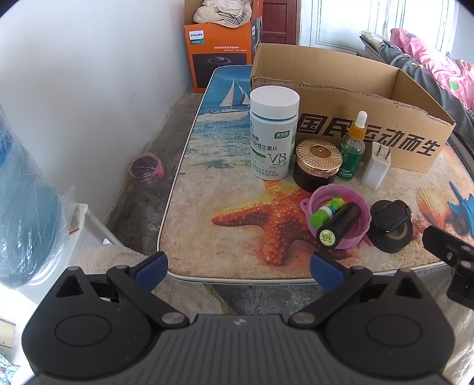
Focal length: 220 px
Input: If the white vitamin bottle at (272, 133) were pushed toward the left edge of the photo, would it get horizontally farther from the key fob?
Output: yes
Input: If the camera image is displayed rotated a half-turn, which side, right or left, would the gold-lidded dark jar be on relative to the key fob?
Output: right
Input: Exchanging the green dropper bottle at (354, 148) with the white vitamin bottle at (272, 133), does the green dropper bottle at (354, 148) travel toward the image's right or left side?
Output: left
